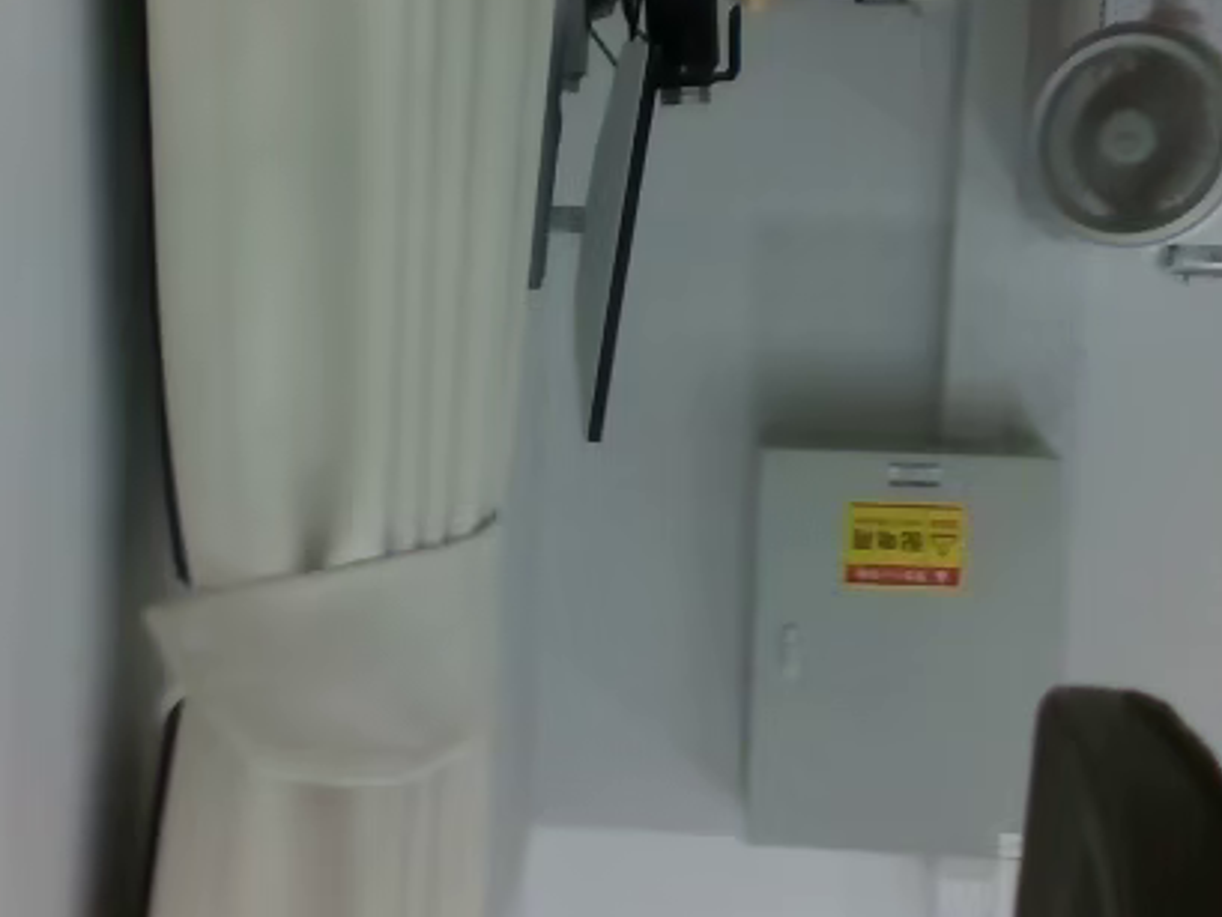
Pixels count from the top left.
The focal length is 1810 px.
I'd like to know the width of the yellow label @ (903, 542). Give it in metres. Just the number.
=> 0.3
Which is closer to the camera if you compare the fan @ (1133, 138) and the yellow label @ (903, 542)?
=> fan
